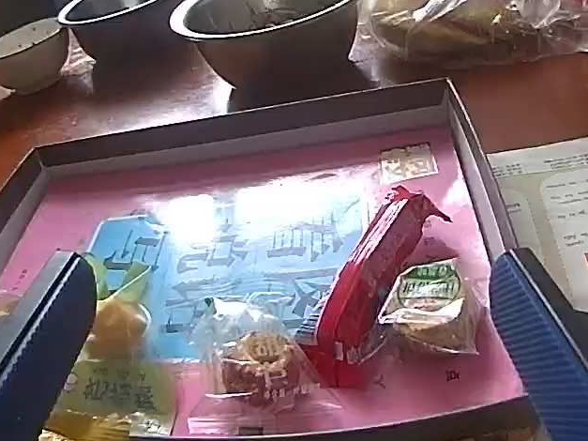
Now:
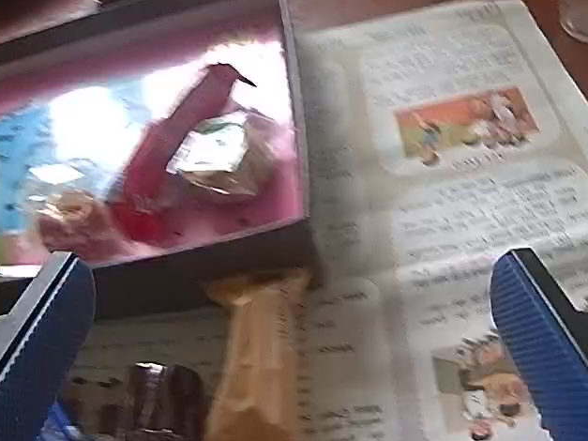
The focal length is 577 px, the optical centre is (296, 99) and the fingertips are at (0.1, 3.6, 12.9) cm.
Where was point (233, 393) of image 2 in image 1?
out of view
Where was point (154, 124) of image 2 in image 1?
[353, 263]
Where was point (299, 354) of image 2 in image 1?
out of view
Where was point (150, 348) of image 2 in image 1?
out of view
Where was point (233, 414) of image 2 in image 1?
out of view
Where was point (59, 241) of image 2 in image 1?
[255, 396]
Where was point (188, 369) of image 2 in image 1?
out of view
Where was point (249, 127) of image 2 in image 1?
[460, 275]
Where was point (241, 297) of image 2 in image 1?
out of view
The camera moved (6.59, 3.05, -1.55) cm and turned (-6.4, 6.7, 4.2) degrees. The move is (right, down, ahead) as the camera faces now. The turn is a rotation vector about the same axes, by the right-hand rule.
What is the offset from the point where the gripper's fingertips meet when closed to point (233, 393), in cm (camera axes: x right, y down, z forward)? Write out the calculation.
Same point in image 1: out of view, so can't triangulate
Depth by eye: about 16.5 cm
Right of the camera: about -2.0 cm
Down from the camera: about 9.3 cm
Offset = (right, down, depth) - fingertips = (-2.0, 9.3, 16.5) - (0.1, 3.6, 12.9) = (-2.1, 5.7, 3.6) cm
Between the fingers? no
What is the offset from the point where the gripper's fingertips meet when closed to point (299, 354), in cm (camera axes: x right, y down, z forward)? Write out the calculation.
Same point in image 1: out of view, so can't triangulate
Depth by eye: about 19.4 cm
Right of the camera: about 0.1 cm
Down from the camera: about 9.2 cm
Offset = (right, down, depth) - fingertips = (0.1, 9.2, 19.4) - (0.1, 3.6, 12.9) = (0.0, 5.6, 6.5) cm
Between the fingers? no
